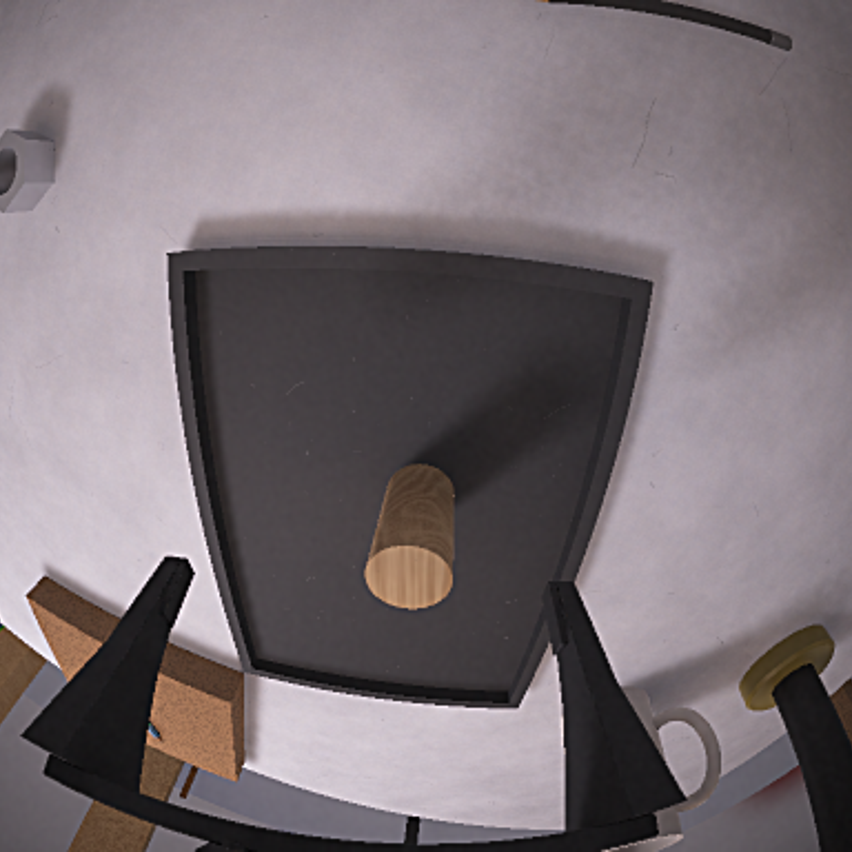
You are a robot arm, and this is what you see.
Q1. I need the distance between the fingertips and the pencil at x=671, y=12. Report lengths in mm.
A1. Close to 233 millimetres.

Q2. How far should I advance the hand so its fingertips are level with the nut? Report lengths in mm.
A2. 92 millimetres forward.

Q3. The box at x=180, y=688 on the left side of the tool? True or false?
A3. true

